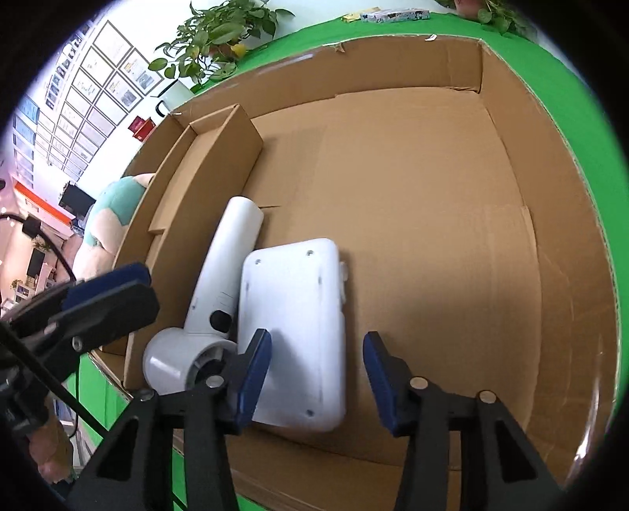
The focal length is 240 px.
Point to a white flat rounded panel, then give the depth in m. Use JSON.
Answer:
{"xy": [293, 325], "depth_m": 0.118}

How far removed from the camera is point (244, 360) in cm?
8.9

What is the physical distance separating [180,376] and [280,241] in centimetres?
10.6

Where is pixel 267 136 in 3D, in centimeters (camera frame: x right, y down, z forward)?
(-5.2, -14.2, 22.4)

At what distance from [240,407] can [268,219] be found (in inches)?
5.38

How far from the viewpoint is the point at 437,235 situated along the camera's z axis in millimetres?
124

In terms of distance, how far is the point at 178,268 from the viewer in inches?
5.50

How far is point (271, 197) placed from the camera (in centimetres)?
18.3

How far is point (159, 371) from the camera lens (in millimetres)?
106

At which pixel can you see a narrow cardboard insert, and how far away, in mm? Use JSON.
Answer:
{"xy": [213, 157], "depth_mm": 156}

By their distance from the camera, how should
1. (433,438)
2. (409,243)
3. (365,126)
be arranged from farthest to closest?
(365,126)
(409,243)
(433,438)

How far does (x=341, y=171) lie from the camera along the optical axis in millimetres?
166

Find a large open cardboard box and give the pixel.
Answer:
(510, 129)

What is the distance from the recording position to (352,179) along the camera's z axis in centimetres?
16.0

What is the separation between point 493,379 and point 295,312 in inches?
4.28

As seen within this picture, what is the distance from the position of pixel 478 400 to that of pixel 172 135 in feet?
1.33

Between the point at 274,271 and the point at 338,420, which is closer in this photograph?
the point at 338,420

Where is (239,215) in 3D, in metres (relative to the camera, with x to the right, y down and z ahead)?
(-0.051, -0.036, 0.152)

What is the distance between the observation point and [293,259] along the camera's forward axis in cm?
13.2

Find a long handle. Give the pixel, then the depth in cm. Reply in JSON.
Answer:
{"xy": [224, 271], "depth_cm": 14.0}

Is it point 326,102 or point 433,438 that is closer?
point 433,438
